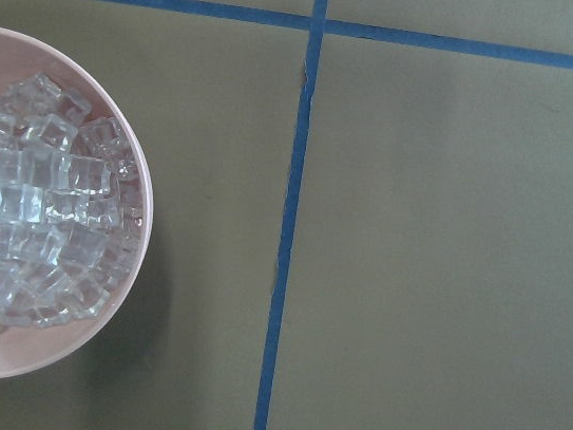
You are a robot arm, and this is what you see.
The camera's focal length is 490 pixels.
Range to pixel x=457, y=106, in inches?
around 14.5 in

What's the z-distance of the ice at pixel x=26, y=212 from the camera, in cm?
around 31.2 cm

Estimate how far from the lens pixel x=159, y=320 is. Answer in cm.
around 37.9 cm

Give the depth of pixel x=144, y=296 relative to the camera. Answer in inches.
around 14.9 in

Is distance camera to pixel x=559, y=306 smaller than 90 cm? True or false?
true

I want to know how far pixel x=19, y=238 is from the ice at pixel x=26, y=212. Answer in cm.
around 1.7 cm

